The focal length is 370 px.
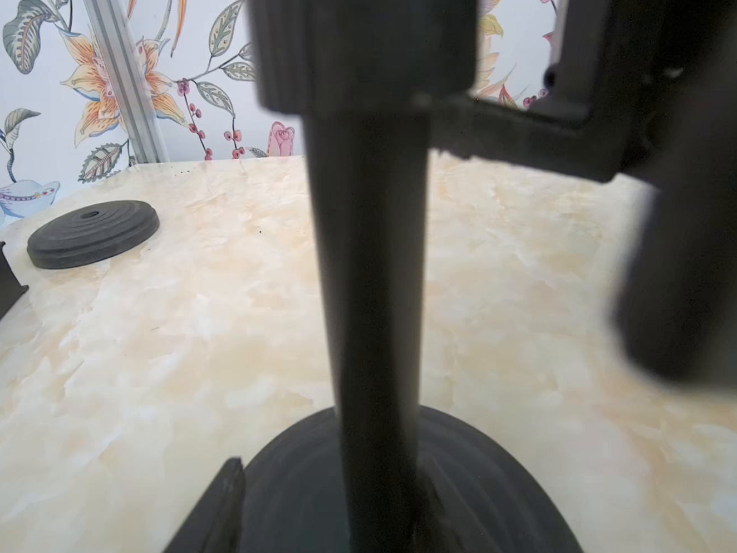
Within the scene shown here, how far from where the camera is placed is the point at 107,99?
0.56 meters

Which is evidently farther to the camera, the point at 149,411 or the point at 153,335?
the point at 153,335

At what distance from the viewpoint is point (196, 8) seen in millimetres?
529

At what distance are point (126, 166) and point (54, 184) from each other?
0.444 feet

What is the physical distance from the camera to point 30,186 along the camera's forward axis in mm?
444

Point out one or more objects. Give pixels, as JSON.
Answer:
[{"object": "black stand pole", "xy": [371, 318]}]

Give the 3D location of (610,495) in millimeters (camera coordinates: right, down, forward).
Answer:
(81, 69, 137)

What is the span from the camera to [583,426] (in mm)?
159

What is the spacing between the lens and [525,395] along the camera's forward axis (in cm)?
17.2

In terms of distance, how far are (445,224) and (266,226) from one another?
0.517ft

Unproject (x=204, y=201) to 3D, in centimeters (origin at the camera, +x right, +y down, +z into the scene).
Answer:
(-18.6, -7.9, 40.6)

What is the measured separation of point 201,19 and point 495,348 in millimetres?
610

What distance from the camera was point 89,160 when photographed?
0.53m

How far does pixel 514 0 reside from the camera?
0.48 m

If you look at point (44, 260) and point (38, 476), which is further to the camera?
point (44, 260)

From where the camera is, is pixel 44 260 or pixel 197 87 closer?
pixel 44 260

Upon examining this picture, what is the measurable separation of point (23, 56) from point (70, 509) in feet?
1.86

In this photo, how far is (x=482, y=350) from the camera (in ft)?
0.65
